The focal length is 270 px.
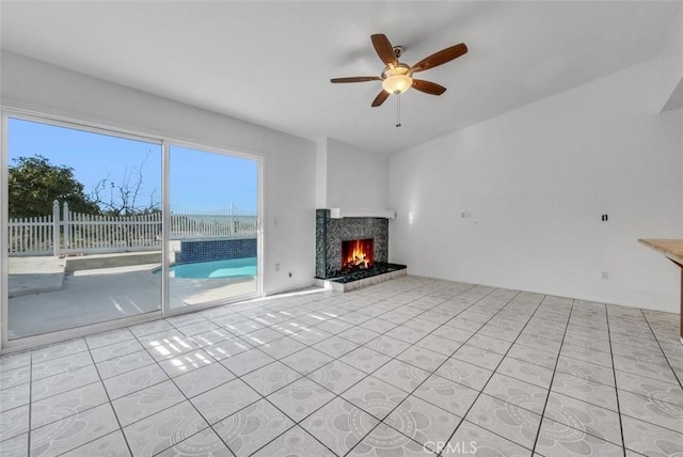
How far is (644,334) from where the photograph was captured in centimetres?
286

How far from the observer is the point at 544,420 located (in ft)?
5.36

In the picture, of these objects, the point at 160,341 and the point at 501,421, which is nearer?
the point at 501,421

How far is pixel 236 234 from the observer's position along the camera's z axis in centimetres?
402

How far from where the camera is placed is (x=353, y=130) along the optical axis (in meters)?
4.65

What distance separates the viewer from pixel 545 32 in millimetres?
2799

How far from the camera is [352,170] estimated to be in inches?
214

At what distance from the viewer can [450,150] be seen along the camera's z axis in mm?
5309

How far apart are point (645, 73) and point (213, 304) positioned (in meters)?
6.59

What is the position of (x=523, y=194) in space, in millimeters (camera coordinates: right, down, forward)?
(3066, -566, 4543)

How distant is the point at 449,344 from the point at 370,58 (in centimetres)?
300

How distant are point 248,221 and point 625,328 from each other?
16.1ft

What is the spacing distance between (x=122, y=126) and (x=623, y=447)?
4743 millimetres

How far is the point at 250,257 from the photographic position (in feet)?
13.9

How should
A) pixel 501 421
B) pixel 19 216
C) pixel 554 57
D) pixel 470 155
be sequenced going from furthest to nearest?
1. pixel 470 155
2. pixel 554 57
3. pixel 19 216
4. pixel 501 421

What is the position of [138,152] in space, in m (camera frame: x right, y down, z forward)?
(-2.39, -0.90, 3.17)

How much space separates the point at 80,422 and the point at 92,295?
1.82m

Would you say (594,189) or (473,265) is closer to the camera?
(594,189)

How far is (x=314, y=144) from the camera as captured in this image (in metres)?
4.96

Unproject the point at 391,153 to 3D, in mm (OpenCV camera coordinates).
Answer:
(1140, -1729, 6195)

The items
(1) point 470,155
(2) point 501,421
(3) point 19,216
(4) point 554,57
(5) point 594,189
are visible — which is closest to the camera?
(2) point 501,421

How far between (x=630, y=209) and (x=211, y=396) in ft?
17.9
